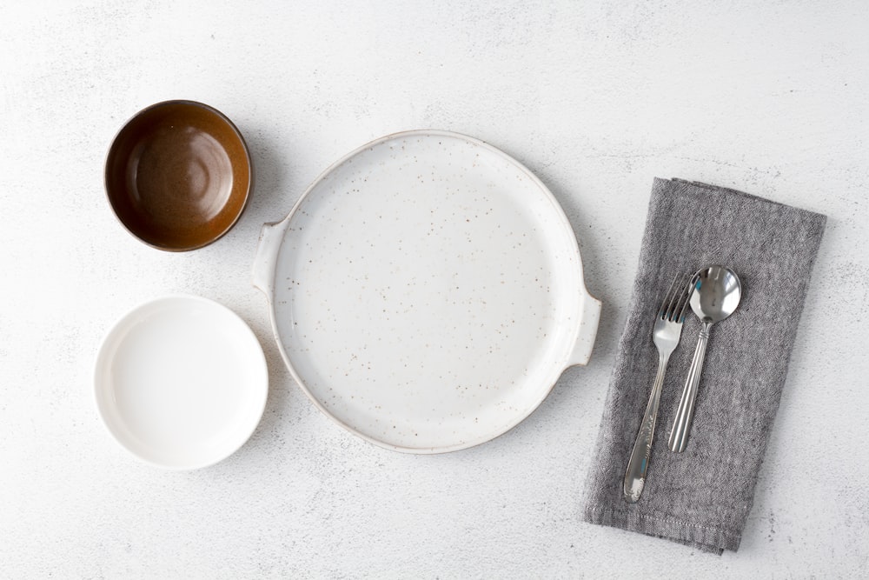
What is the distance between the brown ceramic bowl at (x=178, y=176) and the stainless steel fork at (x=666, y=349), measured point to point? Answer: 413 millimetres.
How far is the gray linen napkin at (x=730, y=366) away from the white ceramic plate at (x=426, y=290)? Answer: 250 millimetres.
Guess how far the gray linen napkin is from the lens. Answer: 742 millimetres.
